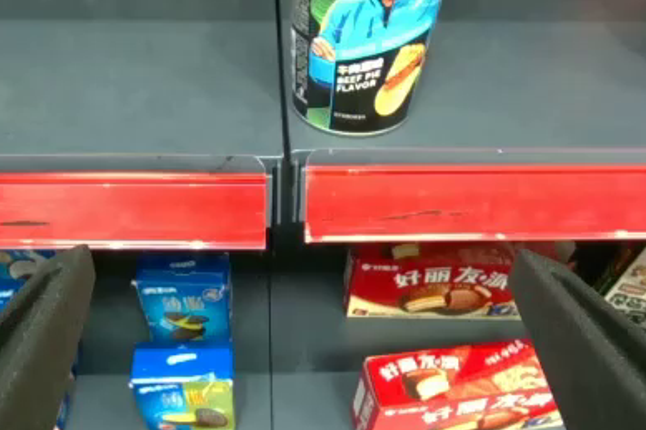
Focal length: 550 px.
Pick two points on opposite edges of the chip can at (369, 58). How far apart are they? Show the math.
True size: about 6.6 cm
Edge pixels: (293, 58), (425, 58)
Size in the image = 425 - 293 = 132 px
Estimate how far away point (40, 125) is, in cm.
29.6
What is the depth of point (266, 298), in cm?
71.0
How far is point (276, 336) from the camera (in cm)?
67.6
